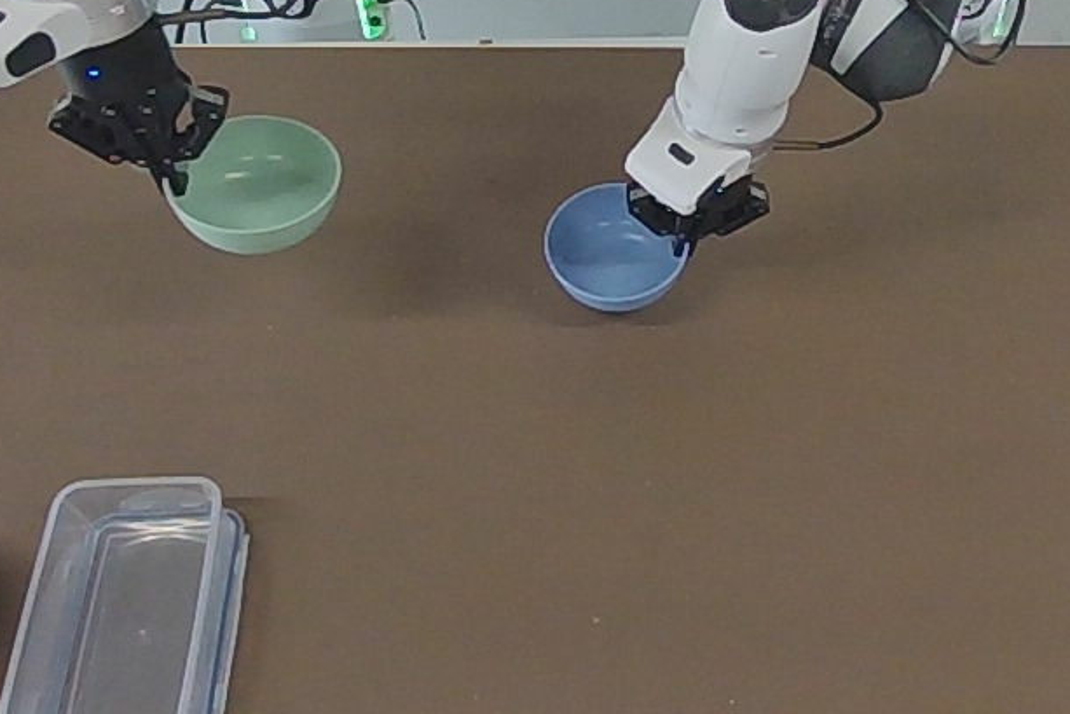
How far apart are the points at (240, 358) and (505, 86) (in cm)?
41.9
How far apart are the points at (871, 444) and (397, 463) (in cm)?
42.3
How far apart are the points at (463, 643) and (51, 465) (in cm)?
40.0
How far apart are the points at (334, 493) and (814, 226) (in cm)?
53.4
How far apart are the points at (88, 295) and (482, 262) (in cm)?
38.0
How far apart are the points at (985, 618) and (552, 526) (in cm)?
36.4
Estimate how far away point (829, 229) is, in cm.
110.1
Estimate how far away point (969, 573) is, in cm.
89.7
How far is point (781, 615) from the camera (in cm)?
87.2
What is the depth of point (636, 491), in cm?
92.9
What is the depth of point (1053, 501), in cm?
93.0
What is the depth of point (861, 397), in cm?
98.9
